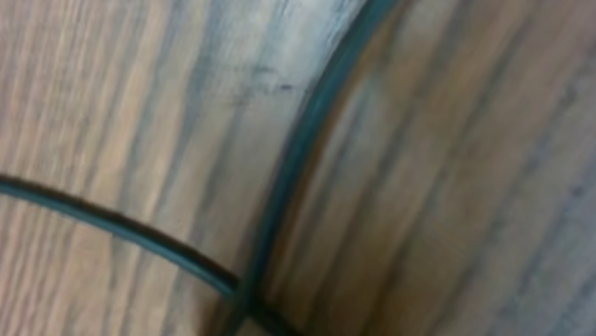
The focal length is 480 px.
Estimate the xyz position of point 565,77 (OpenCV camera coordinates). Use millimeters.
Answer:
(45, -15, 84)

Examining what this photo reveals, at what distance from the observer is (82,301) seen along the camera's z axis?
4.79 inches

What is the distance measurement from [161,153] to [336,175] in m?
0.040

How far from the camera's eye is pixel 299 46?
0.310 feet

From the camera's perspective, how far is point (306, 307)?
0.345 feet

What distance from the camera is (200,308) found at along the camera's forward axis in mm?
112

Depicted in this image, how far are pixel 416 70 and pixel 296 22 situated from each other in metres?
0.024

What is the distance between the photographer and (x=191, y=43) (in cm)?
10.0

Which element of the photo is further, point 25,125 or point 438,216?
point 25,125

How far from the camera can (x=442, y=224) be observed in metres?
0.094

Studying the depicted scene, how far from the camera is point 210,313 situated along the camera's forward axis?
11.2 cm

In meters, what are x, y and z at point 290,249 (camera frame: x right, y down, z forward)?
(-0.002, 0.018, 0.103)

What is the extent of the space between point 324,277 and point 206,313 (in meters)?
0.031

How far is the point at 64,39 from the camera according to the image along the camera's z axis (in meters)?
0.108

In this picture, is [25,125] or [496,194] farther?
[25,125]

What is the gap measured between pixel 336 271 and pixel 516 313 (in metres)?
0.036

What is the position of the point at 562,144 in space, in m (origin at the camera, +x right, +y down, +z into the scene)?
(0.046, -0.004, 0.086)

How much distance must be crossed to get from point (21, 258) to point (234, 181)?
6.7 centimetres

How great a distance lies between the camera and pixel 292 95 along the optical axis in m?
0.097

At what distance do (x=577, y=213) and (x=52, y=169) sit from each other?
11.4 cm

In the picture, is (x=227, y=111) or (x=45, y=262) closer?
(x=227, y=111)
